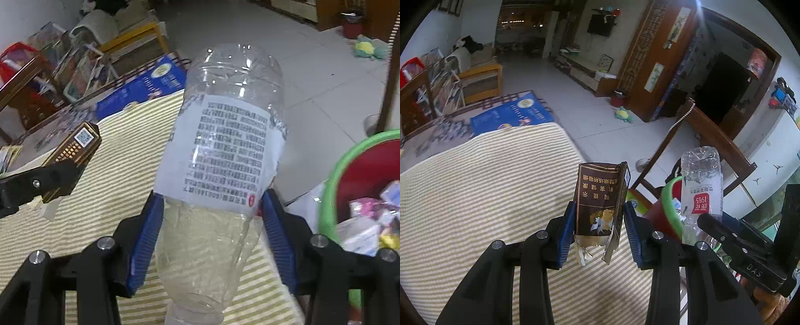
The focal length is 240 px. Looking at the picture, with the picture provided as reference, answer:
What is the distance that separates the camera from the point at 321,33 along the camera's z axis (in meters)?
1.96

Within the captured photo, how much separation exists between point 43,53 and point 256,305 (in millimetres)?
1585

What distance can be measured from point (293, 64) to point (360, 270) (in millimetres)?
2006

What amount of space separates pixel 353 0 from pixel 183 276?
262.8cm

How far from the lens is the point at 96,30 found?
1914 mm

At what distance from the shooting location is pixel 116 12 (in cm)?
279.3

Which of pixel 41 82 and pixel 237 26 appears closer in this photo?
pixel 41 82

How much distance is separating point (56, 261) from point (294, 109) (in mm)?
1565

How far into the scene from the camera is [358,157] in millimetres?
253

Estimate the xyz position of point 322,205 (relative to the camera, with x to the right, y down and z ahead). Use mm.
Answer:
(123, 47, 222)

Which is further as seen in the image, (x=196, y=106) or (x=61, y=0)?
(x=61, y=0)

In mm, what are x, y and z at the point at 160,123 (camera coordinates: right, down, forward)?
(-82, -80, 493)

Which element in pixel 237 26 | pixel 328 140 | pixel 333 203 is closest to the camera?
pixel 333 203

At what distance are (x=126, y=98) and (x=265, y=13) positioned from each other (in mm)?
2953

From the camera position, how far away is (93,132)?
187 millimetres

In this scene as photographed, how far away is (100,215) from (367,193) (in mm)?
424

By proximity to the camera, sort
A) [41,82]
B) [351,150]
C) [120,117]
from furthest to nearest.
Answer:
1. [41,82]
2. [120,117]
3. [351,150]

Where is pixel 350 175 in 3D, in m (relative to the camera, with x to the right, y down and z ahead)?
(0.186, 0.021, 0.262)

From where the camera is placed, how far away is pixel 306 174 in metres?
1.14

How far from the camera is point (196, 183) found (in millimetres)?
104

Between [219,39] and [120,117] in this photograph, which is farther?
[219,39]

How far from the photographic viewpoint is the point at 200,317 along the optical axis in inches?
4.56

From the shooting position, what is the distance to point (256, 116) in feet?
0.36
